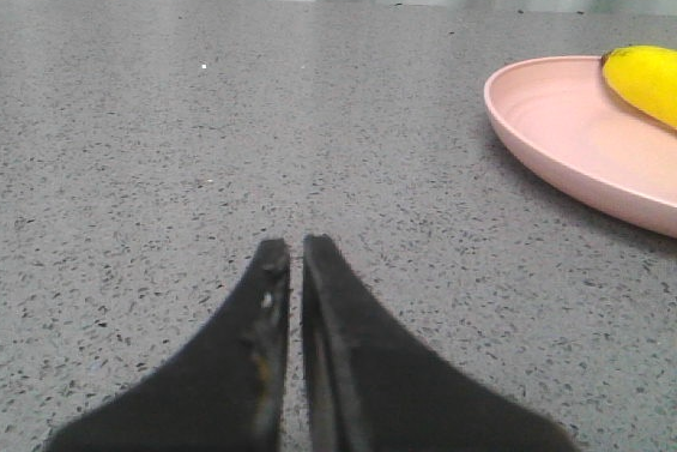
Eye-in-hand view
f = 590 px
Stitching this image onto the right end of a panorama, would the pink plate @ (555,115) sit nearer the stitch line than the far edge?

No

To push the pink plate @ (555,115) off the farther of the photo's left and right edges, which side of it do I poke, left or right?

Right

